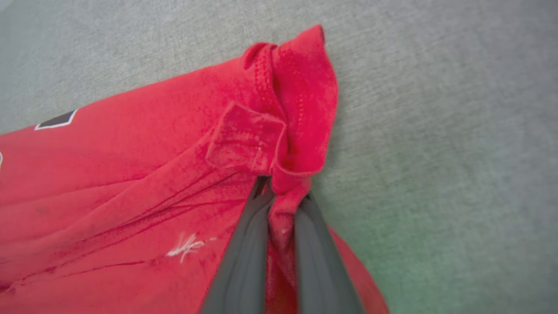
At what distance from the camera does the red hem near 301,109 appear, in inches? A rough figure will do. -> 4 inches.
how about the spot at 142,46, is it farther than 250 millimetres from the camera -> No.
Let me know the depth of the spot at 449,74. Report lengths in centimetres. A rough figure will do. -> 9 centimetres.
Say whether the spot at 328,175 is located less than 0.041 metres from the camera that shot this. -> No.
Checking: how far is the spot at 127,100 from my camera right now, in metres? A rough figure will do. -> 0.11 metres.
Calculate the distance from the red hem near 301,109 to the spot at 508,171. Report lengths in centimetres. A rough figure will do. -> 8 centimetres.
